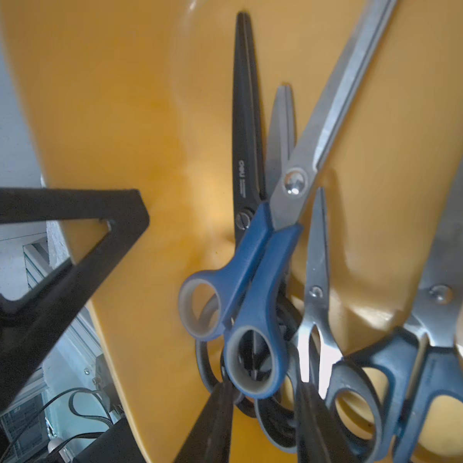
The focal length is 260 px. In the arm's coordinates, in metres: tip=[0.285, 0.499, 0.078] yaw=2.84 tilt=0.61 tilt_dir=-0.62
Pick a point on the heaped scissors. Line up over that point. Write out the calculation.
Heaped scissors: pixel (250, 277)
Going straight down, the gripper lands at: (293, 356)
Gap right in the picture ≈ -0.022 m
Gap up in the picture ≈ 0.029 m
Picture right, in the arm's axes = (cos(yaw), sin(yaw)) = (cos(2.84), sin(2.84)) = (-0.955, 0.297)
Picture up, in the arm's axes = (-sin(yaw), cos(yaw)) = (-0.297, -0.955)
Move = gap right × picture right + gap up × picture up = -0.022 × (-0.955, 0.297) + 0.029 × (-0.297, -0.955) = (0.012, -0.034) m
Goal = tip + move = (0.285, 0.499) + (0.012, -0.034) = (0.297, 0.465) m
Distance to move = √(0.012² + (-0.034)²) = 0.036 m
Lined up to begin with (within 0.02 m)? 0.036 ≥ 0.02, so no
